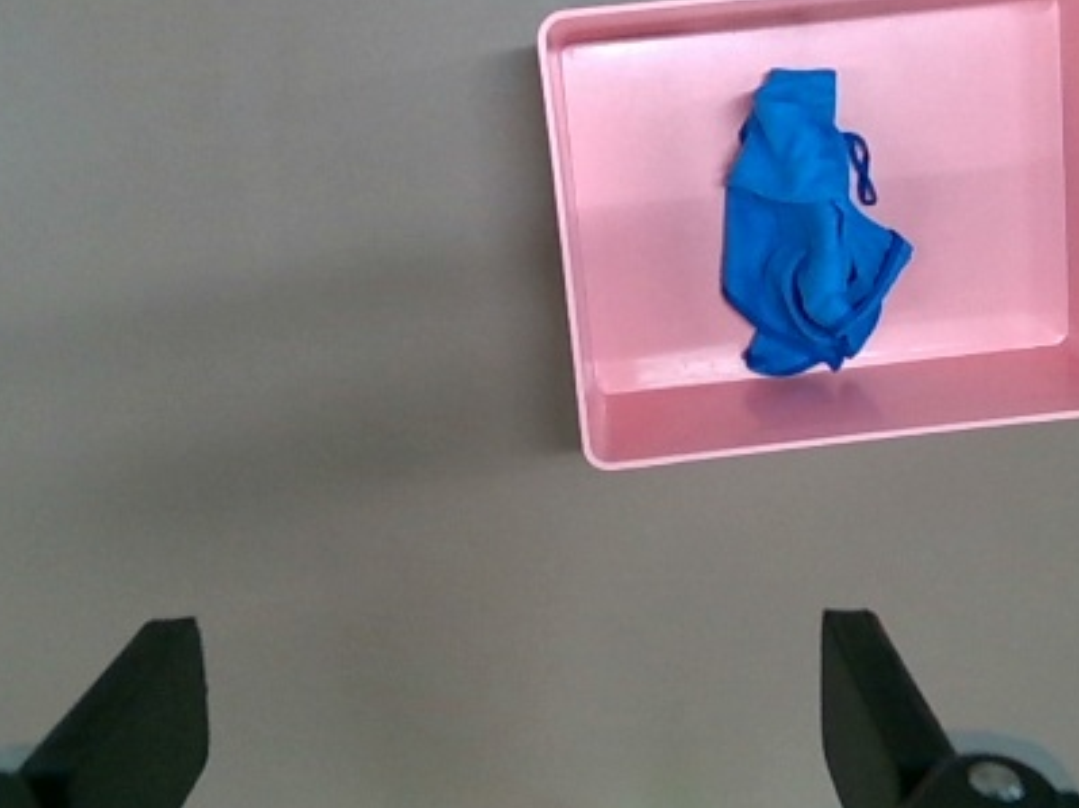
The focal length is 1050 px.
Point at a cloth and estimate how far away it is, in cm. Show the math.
Pixel: (807, 263)
Edges: (816, 71), (816, 363)
Size in pixels = 363 - 71 = 292 px
Real size ≈ 17.3 cm
Distance from the camera = focal length × real size / size in pixels = 1050 × 17.3 / 292 = 62.2 cm
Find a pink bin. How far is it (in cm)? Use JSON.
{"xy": [1004, 93], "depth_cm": 63.0}
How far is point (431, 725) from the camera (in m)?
0.69
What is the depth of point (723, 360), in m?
0.65
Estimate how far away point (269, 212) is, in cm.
62.8
